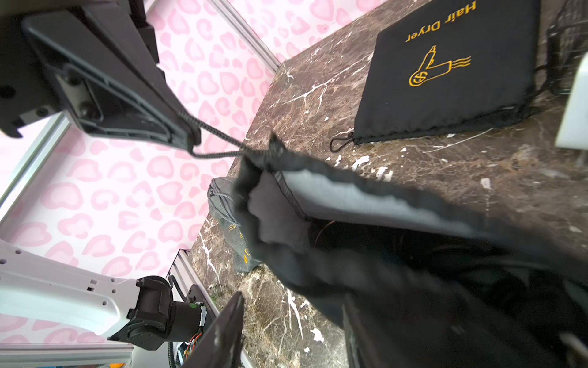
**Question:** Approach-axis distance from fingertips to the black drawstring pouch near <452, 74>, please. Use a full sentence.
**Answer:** The remaining forward travel before the fingers are even with the black drawstring pouch near <452, 74> is 24.1 cm.

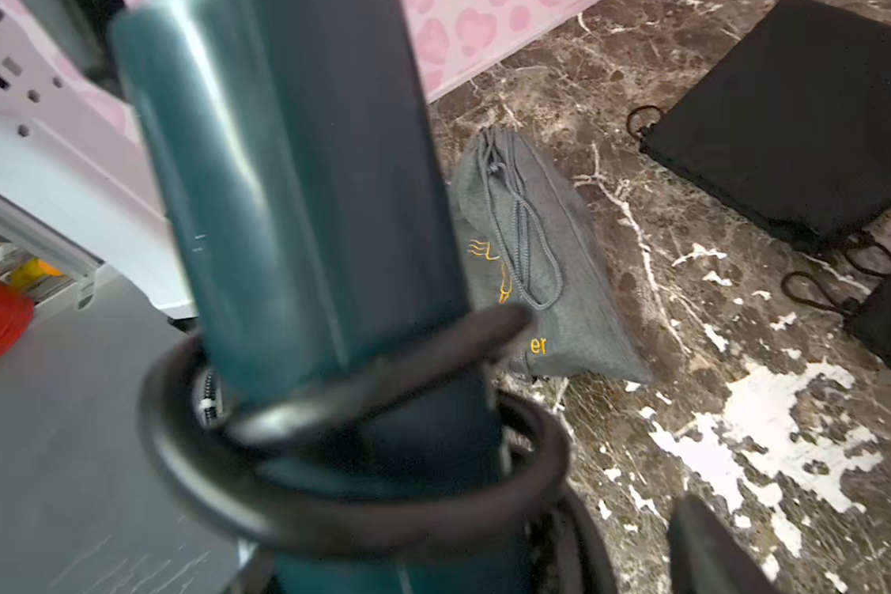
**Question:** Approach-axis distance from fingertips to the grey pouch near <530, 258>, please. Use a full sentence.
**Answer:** The remaining forward travel before the fingers are even with the grey pouch near <530, 258> is 27.6 cm.

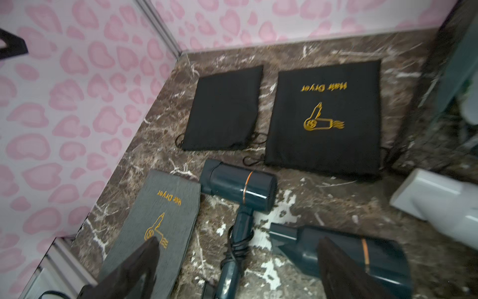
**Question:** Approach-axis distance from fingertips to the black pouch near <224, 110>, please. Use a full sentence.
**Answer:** The remaining forward travel before the fingers are even with the black pouch near <224, 110> is 38.0 cm.

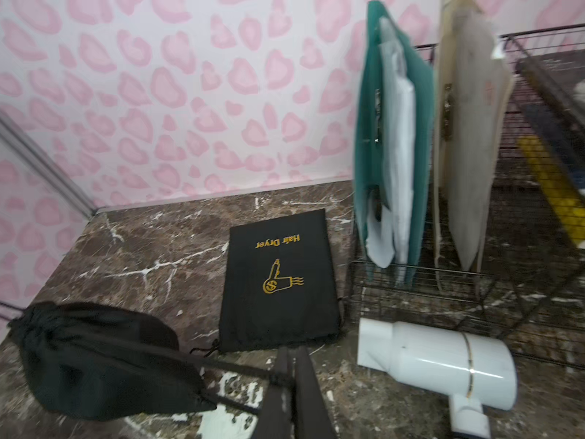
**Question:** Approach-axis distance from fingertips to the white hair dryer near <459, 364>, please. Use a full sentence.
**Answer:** The remaining forward travel before the fingers are even with the white hair dryer near <459, 364> is 11.3 cm.

